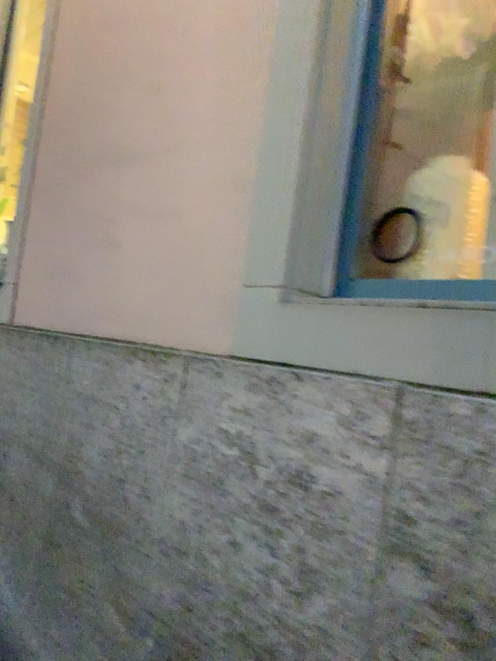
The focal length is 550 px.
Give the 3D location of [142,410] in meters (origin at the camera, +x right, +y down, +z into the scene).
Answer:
(-0.29, 0.24, 1.51)

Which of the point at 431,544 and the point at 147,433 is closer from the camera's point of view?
the point at 431,544

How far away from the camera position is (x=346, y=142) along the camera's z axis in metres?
1.35

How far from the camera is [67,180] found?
6.82ft

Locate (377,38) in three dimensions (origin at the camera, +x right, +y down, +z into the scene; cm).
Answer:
(33, -72, 138)

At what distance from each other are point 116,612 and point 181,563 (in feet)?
1.01

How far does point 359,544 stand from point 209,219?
2.89ft

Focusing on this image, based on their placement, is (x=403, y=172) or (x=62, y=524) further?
(x=62, y=524)

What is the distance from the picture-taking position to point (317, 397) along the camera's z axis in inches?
43.7

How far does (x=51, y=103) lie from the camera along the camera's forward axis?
2.26 metres

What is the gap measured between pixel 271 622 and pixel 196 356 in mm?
627

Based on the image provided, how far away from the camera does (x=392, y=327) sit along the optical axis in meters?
1.03

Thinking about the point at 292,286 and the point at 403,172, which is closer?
the point at 292,286

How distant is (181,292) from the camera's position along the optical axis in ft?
4.93

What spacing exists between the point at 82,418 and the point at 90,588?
0.49 meters

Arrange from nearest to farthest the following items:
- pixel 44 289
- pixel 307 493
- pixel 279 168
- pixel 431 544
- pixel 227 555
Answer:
pixel 431 544, pixel 307 493, pixel 227 555, pixel 279 168, pixel 44 289

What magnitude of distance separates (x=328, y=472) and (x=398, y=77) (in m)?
1.00

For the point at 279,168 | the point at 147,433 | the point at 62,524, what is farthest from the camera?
the point at 62,524

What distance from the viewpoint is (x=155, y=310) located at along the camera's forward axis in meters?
1.58

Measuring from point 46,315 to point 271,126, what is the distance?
1171 millimetres

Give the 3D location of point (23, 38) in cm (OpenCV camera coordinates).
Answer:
(-127, -161, 310)

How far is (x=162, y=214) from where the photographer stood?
5.28 ft

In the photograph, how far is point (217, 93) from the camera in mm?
1510
